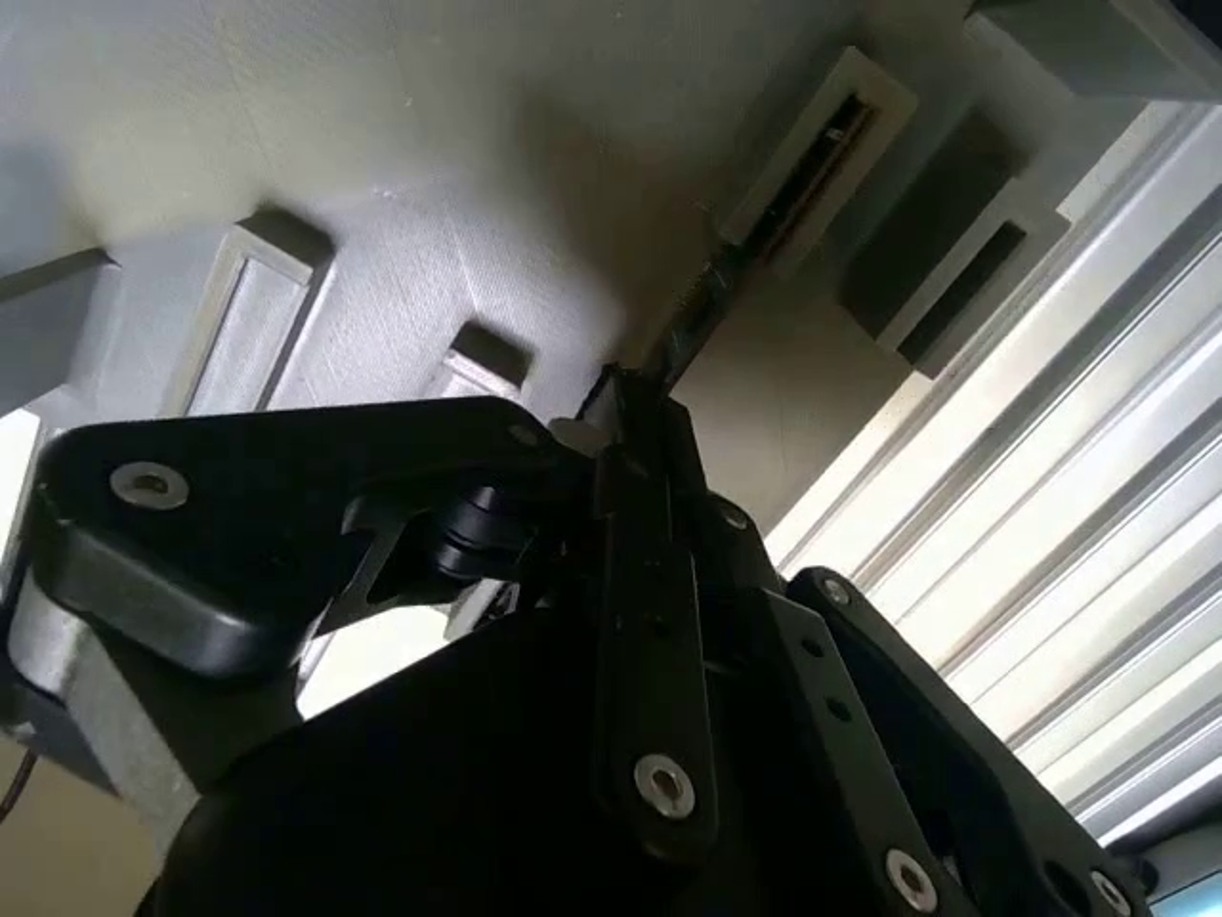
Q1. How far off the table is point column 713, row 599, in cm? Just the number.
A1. 7.3

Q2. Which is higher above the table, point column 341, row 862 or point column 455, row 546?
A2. point column 341, row 862

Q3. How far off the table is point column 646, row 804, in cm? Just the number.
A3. 11.5

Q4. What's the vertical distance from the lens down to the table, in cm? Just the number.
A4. 15.6

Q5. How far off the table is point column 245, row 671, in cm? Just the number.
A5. 10.6

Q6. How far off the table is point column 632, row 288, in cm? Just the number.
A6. 0.0

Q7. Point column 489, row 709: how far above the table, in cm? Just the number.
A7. 10.3

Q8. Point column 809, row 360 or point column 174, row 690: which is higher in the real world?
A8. point column 174, row 690

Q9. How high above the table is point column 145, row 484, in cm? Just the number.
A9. 9.4

